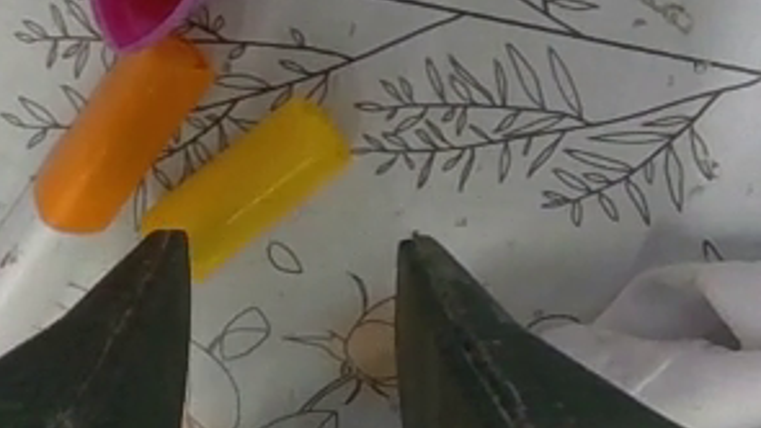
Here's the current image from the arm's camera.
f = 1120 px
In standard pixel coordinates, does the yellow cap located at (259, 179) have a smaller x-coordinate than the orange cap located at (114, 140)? No
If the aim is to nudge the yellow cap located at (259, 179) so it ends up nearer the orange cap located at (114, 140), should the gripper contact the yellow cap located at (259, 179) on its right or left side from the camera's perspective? Right
